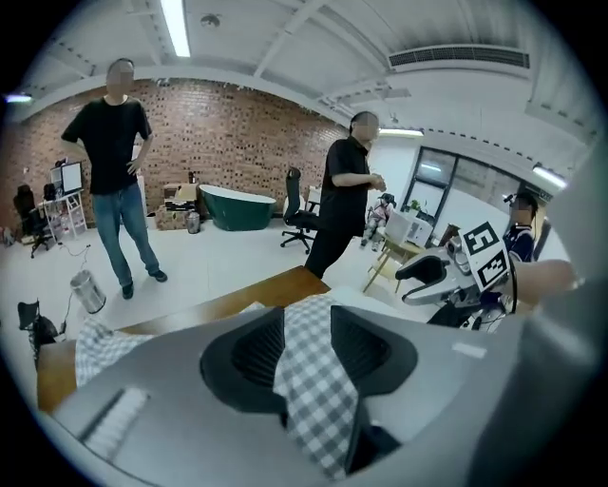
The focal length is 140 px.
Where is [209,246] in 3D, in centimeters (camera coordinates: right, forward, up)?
(-142.5, 184.9, -13.4)

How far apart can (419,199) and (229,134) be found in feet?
16.889

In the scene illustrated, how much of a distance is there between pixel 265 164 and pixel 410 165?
13.746 feet

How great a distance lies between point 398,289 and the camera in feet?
6.664

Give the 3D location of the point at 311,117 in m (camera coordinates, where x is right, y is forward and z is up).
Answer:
(0.078, 2.907, 2.925)

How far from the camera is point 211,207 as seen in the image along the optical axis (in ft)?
6.884

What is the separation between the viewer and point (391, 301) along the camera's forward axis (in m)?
1.749

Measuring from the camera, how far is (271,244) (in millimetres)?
2331

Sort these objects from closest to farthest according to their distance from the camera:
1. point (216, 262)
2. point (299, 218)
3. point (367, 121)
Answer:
1. point (367, 121)
2. point (216, 262)
3. point (299, 218)

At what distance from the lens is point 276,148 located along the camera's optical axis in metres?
2.841

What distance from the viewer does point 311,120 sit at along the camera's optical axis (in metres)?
2.945

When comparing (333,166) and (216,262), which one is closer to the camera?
(333,166)

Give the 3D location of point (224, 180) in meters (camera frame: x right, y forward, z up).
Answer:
(-1.643, 2.506, 1.134)

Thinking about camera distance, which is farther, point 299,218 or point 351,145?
point 299,218

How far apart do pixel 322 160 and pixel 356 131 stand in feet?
9.922

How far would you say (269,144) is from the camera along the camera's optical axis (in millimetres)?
2700

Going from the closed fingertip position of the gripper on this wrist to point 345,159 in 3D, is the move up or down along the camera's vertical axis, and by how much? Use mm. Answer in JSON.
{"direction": "up", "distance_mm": 589}

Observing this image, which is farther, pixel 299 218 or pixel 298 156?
pixel 298 156

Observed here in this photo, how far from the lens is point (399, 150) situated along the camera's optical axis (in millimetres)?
3765

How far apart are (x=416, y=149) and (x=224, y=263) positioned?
18.357 ft

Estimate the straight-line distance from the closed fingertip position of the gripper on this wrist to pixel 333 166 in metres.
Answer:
0.979

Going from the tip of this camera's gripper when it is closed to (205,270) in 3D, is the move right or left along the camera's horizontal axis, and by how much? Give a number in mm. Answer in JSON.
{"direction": "left", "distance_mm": 1202}

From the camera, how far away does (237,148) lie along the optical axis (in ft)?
7.817

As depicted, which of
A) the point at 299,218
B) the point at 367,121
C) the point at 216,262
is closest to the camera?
the point at 367,121

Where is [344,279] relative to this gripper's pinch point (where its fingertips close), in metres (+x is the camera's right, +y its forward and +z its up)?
(0.516, 1.882, -0.545)

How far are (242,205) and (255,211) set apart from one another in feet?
0.856

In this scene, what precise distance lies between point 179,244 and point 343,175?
2.304 meters
